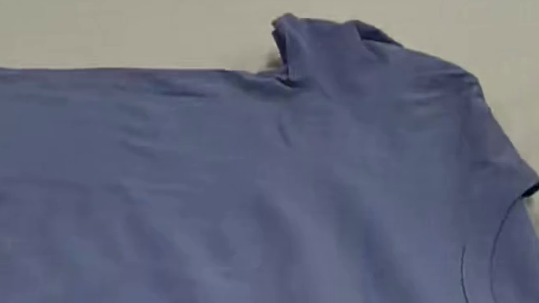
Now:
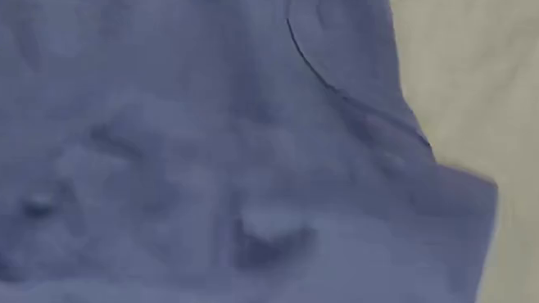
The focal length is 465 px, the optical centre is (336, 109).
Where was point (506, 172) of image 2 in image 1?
out of view
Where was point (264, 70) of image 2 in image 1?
out of view
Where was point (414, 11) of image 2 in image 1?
out of view
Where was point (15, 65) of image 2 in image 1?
out of view
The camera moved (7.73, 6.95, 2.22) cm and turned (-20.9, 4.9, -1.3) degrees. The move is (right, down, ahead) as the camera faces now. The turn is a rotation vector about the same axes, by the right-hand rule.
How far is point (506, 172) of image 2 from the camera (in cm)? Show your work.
In image 1: out of view, so can't triangulate
Depth by eye ~ 20.7 cm
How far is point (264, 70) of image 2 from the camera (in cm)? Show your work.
In image 1: out of view, so can't triangulate
Depth by eye ~ 22.9 cm
